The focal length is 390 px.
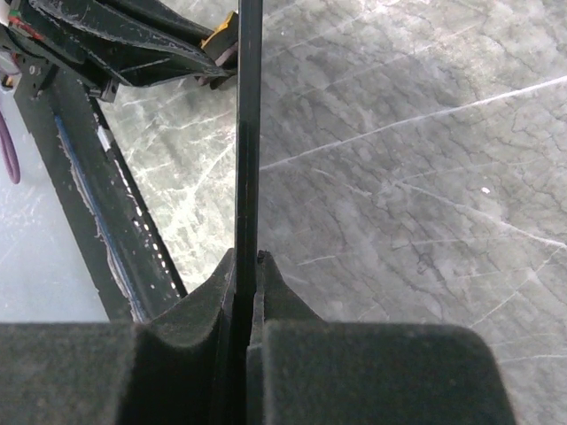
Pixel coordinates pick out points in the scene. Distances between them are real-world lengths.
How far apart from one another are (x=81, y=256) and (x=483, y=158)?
1.362 ft

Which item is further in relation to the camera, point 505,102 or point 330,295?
point 330,295

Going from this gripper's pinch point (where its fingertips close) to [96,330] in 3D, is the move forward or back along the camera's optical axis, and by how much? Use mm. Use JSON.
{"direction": "back", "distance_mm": 116}

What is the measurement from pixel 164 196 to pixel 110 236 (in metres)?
0.09

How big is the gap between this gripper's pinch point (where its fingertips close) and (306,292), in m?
0.14

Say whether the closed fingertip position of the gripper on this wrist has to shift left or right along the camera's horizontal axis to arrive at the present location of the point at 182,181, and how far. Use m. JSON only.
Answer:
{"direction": "left", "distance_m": 0.079}

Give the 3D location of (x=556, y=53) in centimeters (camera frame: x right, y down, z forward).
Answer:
(13.8, -8.0, 19.8)

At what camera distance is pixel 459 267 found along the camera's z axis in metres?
0.23

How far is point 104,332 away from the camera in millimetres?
32

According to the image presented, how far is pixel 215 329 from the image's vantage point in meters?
0.07

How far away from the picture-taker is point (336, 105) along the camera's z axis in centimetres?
26.1

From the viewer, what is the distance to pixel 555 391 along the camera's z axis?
0.21 m

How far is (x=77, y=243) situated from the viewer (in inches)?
17.09

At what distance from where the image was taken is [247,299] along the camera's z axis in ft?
0.31

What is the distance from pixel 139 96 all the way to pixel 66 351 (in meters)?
0.38

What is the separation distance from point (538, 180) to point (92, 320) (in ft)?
1.46

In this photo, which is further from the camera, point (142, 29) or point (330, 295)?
point (330, 295)

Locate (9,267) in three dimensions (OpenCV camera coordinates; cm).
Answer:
(-40.5, 8.2, 54.5)

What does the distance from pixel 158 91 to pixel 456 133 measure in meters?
0.26

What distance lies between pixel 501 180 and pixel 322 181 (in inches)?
4.25

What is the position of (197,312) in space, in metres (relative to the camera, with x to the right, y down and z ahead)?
(-0.019, 0.022, 0.084)

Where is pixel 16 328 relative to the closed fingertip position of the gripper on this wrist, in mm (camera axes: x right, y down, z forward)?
(-11, -8, -117)

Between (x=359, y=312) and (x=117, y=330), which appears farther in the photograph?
(x=359, y=312)

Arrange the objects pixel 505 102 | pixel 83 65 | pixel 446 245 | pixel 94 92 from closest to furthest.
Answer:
1. pixel 505 102
2. pixel 446 245
3. pixel 83 65
4. pixel 94 92

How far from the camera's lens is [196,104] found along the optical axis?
0.33 metres

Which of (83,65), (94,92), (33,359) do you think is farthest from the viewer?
(94,92)

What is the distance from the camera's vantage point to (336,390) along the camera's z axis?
30mm
